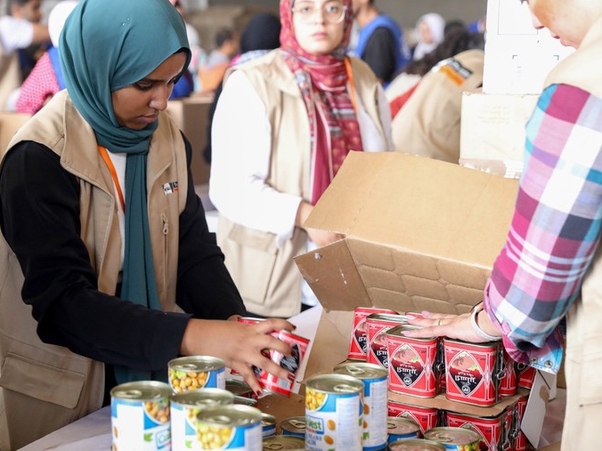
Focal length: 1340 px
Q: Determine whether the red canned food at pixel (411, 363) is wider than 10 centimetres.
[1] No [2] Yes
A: 1
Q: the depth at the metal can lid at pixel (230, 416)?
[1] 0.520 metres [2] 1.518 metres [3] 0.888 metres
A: 2
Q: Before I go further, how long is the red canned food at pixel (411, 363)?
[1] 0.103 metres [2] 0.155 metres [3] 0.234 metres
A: 1
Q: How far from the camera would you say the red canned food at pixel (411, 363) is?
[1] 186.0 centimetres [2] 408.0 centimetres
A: 1
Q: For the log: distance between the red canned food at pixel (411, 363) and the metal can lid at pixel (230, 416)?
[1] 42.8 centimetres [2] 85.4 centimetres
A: 1
